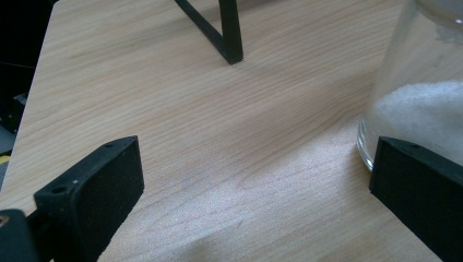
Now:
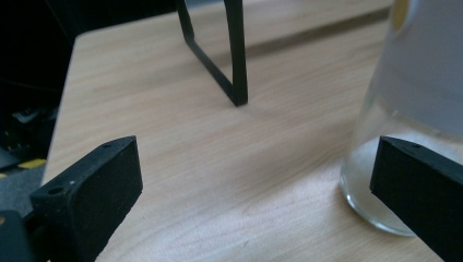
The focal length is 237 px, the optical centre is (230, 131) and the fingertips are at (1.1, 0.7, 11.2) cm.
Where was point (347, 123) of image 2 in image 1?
[364, 75]
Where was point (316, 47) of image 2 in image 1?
out of view
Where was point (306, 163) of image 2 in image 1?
[314, 124]
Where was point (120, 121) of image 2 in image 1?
[98, 89]
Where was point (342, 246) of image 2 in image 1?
[361, 223]
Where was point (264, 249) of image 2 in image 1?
[263, 230]
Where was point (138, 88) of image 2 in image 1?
[119, 52]
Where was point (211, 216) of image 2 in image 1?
[198, 192]
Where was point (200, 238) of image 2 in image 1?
[185, 219]
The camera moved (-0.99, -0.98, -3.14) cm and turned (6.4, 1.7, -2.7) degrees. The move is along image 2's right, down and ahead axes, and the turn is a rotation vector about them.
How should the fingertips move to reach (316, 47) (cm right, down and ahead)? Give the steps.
Match in image 1: out of view, so can't triangulate
Depth by eye ≈ 31.3 cm
Right of the camera = (x − centre x) × depth ÷ focal length = (316 − 230) × 31.3 ÷ 237 = 11.4 cm
Down from the camera = (y − centre y) × depth ÷ focal length = (47 − 131) × 31.3 ÷ 237 = -11.1 cm
Offset = (right, down, depth) − fingertips = (11.4, -11.1, 31.3) − (1.1, 0.7, 11.2) = (10.3, -11.8, 20.1) cm
Between the fingers? no
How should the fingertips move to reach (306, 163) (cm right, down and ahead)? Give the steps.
Match in image 1: (314, 124)
Lens distortion: small
Corrected for the turn = (314, 124) rotated by (-6.4, -1.7, 2.7) degrees = (306, 154)
Parallax in y = 154 − 163 = -9 px, too small to triangulate
Depth by eye ≈ 17.7 cm
Right of the camera = (x − centre x) × depth ÷ focal length = (306 − 230) × 17.7 ÷ 237 = 5.7 cm
Down from the camera = (y − centre y) × depth ÷ focal length = (163 − 131) × 17.7 ÷ 237 = 2.4 cm
Offset = (right, down, depth) − fingertips = (5.7, 2.4, 17.7) − (1.1, 0.7, 11.2) = (4.6, 1.7, 6.5) cm
Between the fingers? no
